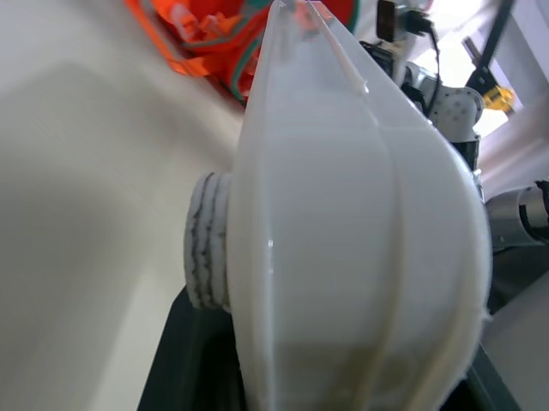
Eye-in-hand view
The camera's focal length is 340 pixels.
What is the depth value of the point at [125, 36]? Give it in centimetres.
Roughly 30.3 centimetres.
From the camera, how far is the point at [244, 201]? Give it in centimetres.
Roughly 6.2 centimetres.
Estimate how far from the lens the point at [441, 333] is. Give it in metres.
Roughly 0.060 metres.
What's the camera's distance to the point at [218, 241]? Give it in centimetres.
Roughly 6.2 centimetres.
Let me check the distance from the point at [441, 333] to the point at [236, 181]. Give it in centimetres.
Roughly 4.7 centimetres.
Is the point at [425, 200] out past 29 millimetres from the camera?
Yes.
